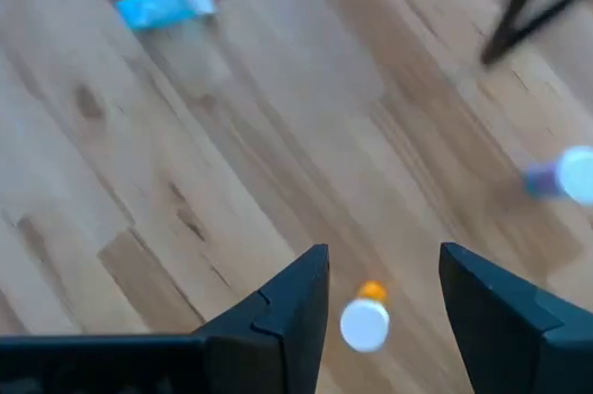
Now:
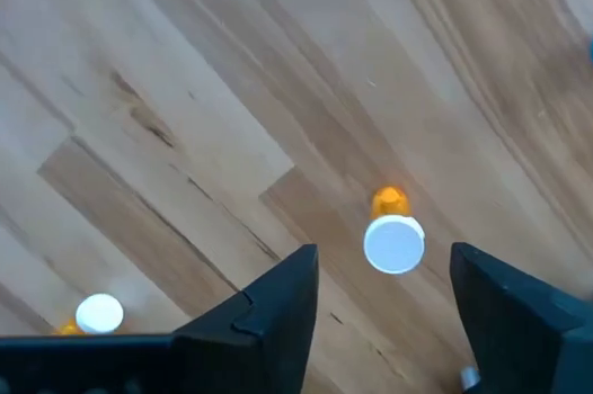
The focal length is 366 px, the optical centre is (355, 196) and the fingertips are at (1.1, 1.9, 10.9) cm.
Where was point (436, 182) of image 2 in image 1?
[411, 281]
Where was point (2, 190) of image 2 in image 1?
[68, 267]
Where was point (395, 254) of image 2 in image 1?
[364, 332]
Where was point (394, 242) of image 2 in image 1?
[365, 323]
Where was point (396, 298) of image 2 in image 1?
[367, 374]
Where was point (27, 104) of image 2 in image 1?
[105, 202]
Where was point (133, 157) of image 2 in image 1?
[172, 246]
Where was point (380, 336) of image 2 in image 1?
out of view
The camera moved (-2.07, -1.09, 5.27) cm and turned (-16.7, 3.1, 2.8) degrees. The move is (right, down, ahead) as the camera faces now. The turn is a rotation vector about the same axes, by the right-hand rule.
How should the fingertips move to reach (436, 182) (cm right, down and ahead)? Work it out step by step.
In image 1: (411, 281)
Lens distortion: small
With the camera's turn undone = (411, 281) rotated by (16.7, -3.1, -2.8) degrees = (391, 170)
Parallax in x = 391 - 436 = -45 px
Pixels from centre = 391 - 355 = 36 px
Depth = (focal length * move right - pixels from centre * move ahead) / parallax = (366 * (-2.07) - 36 * 5.27) / (-45) = (-757.62 - 189.72) / (-45) = -947.34 / (-45) = 21.1 cm
Right of the camera = (x - centre x) * depth / focal length = (436 - 355) * 21.1 / 366 = 4.7 cm
Down from the camera = (y - centre y) * depth / focal length = (182 - 196) * 21.1 / 366 = -0.8 cm
From the fingertips = (right, down, depth) - fingertips = (4.7, -0.8, 21.1) - (1.1, 1.9, 10.9) = (3.6, -2.7, 10.2) cm
Would closing now pinch that exact spot? no
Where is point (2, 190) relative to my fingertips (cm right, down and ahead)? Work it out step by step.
In image 1: (68, 267)
Lens distortion: small
With the camera's turn undone = (68, 267) rotated by (16.7, -3.1, -2.8) degrees = (42, 175)
Parallax in x = 42 - 2 = 40 px
Pixels from centre = 42 - 355 = -313 px
Depth = (focal length * move right - pixels from centre * move ahead) / parallax = (366 * (-2.07) - (-313) * 5.27) / 40 = (-757.62 - (-1649.51)) / 40 = 891.89 / 40 = 22.3 cm
Right of the camera: about -21.8 cm
Down from the camera: about -0.3 cm
From the fingertips = (right, down, depth) - fingertips = (-21.8, -0.3, 22.3) - (1.1, 1.9, 10.9) = (-22.9, -2.2, 11.4) cm
Would closing now pinch that exact spot? no
